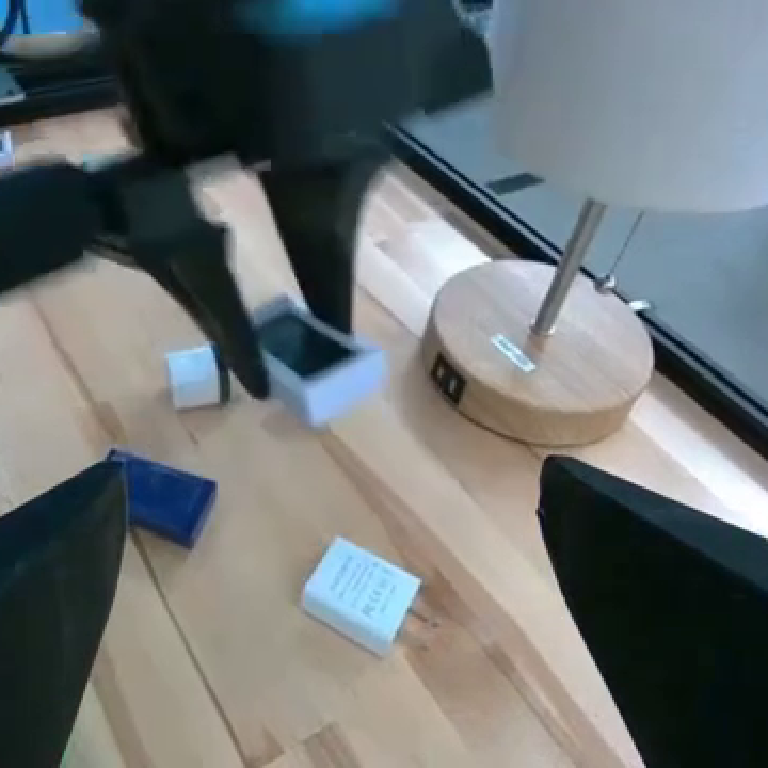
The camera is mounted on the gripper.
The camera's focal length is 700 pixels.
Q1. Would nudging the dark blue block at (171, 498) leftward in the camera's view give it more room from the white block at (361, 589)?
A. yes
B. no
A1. A.

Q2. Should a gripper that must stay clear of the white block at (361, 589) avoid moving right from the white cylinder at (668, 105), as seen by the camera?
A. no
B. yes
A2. A.

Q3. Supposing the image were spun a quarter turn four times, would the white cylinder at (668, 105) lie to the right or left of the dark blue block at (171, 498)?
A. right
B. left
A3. A.

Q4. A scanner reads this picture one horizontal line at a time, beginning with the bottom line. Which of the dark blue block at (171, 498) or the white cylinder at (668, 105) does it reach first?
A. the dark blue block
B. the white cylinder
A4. A.

